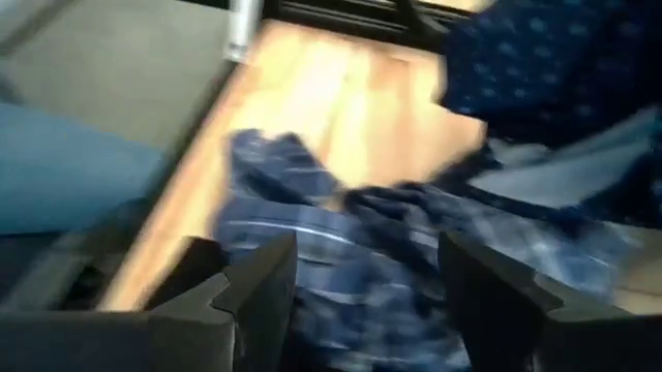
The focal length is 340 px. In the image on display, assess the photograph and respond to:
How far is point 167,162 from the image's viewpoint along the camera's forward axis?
13.24 inches

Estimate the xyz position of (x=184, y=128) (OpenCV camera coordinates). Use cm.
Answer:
(-16.4, -6.4, 36.2)

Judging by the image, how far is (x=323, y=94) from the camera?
0.41 meters

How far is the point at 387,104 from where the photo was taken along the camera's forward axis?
0.41 metres

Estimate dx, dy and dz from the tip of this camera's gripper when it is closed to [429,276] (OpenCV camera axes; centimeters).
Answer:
(4.2, 3.0, 7.2)

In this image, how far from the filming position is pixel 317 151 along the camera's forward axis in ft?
1.18

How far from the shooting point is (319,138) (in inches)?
14.54

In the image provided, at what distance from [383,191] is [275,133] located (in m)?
0.17

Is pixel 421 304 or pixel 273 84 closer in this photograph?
pixel 421 304

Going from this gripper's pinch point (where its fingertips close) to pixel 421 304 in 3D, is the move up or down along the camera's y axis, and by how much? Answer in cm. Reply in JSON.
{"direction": "down", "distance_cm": 4.4}

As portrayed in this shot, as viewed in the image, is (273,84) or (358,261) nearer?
(358,261)

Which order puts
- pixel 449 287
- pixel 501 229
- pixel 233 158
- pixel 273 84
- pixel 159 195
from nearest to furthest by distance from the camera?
pixel 449 287, pixel 501 229, pixel 233 158, pixel 159 195, pixel 273 84

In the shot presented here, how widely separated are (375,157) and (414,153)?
1.75 inches

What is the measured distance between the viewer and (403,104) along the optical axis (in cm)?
41.0

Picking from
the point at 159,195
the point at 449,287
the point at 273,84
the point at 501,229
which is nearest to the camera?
the point at 449,287

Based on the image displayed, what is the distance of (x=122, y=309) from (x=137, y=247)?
0.171 feet

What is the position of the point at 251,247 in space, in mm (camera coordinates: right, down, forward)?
(-47, 34, 190)

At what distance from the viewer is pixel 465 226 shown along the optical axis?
0.17 metres

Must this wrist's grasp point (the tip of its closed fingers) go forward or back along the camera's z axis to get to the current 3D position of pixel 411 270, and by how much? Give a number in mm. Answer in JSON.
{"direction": "forward", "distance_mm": 78}

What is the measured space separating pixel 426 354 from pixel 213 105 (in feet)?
1.11

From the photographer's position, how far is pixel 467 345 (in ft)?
0.28

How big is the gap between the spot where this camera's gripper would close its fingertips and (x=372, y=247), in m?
0.10

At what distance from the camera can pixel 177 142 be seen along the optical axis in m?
0.35

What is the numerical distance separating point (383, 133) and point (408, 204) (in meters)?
0.18

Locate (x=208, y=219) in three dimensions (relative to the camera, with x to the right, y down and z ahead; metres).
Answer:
(-0.116, 0.030, 0.306)

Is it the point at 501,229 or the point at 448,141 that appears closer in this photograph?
the point at 501,229

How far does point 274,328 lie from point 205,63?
0.42m
